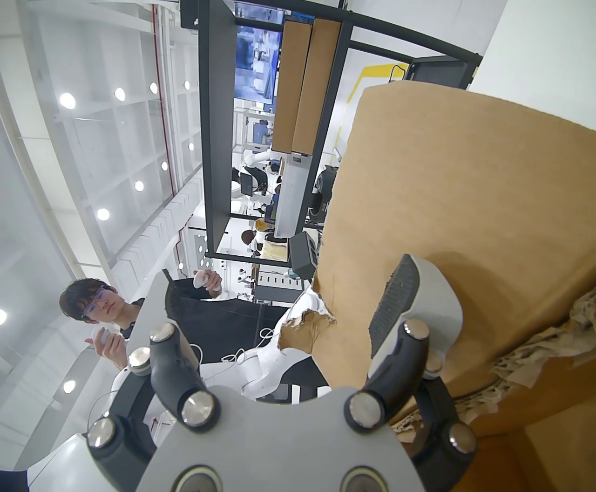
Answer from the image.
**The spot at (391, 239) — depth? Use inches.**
Maybe 5.1 in.

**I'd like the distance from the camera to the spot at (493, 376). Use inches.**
That's 3.9 in.

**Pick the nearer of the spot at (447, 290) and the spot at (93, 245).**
Should be the spot at (447, 290).

